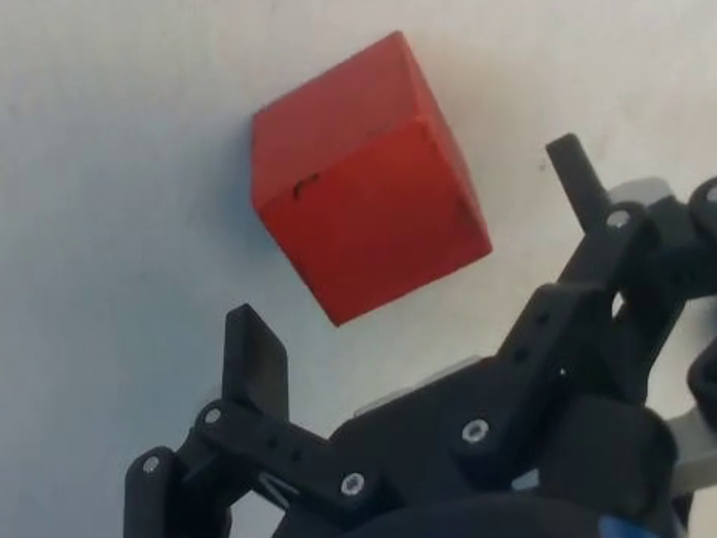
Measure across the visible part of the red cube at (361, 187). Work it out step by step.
True size ≈ 6.8 cm
Endpoints: (309, 82), (413, 290)
Size in pixels = sqrt((413 - 309)^2 + (290 - 82)^2) = 233 px
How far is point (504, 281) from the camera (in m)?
0.324
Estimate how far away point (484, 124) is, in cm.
28.5
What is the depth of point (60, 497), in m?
0.393
